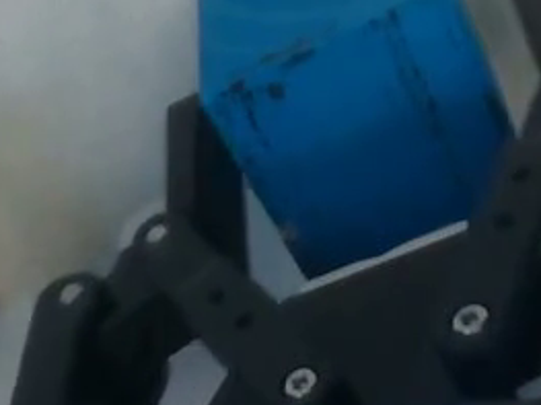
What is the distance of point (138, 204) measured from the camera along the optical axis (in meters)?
0.30

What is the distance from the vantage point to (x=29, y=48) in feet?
0.90

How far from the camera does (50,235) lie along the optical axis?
301 mm

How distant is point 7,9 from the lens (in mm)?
269

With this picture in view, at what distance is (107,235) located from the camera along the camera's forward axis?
30.2 centimetres
